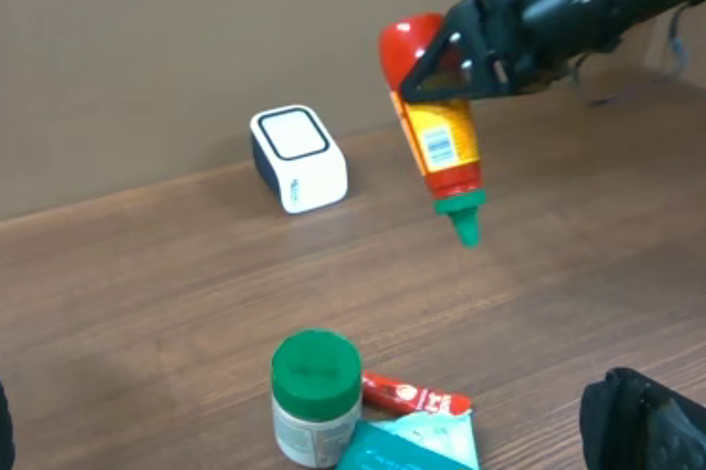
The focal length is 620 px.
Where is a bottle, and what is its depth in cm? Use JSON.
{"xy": [437, 123], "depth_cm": 45.5}
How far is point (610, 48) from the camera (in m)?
0.399
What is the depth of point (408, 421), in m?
0.458
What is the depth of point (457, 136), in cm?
45.5
